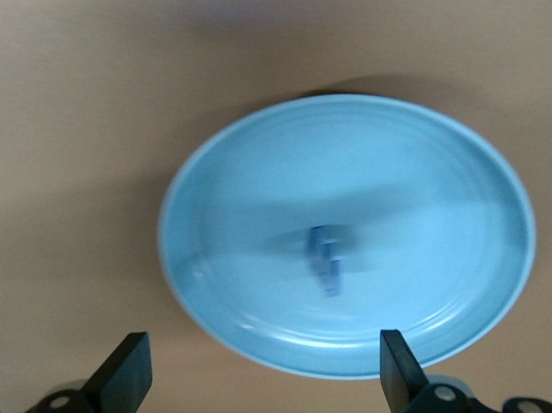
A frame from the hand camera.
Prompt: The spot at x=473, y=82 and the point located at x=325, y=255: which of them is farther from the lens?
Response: The point located at x=325, y=255

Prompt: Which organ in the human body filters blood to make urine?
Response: The kidney

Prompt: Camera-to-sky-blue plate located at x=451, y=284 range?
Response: About 0.228 metres

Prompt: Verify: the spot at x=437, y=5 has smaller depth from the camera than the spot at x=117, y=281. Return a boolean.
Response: True

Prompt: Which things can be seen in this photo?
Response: There is a round dish, a small blurry object lying on it, a plain tan surface and two dark gripper fingers.

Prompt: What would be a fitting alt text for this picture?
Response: A robot gripper hovers over a dish holding one small item on a tan surface.

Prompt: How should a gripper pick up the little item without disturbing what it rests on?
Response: Pinch it gently and lift straight up

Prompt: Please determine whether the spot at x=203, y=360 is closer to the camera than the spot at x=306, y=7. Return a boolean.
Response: False

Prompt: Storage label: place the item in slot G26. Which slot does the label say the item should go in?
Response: The label says it should go in slot G26.

